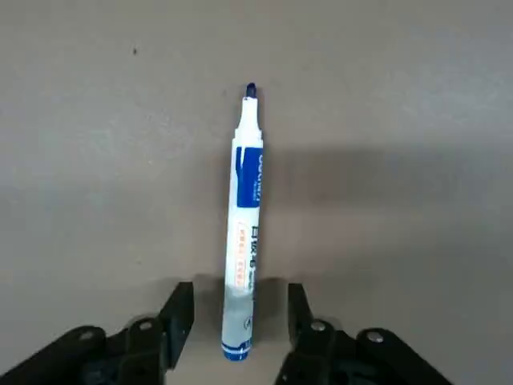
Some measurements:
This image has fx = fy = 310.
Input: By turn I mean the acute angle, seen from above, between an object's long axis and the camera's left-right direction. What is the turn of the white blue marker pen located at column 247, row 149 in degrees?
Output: 86
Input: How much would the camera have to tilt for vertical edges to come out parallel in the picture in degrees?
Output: 84
